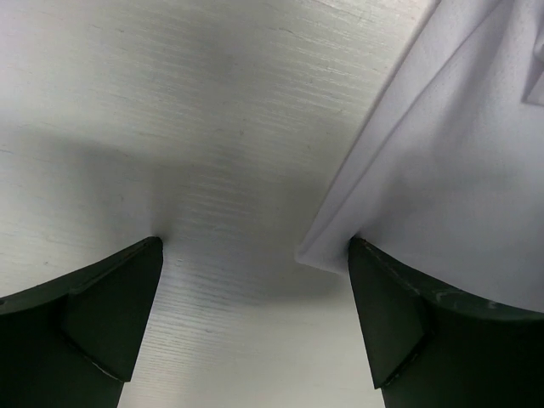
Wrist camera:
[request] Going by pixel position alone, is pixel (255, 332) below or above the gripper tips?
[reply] below
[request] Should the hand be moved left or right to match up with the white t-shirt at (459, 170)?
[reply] right
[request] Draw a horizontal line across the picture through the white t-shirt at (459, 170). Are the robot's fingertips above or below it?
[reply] below
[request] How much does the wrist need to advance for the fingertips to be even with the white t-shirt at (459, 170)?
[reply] about 1.4 cm
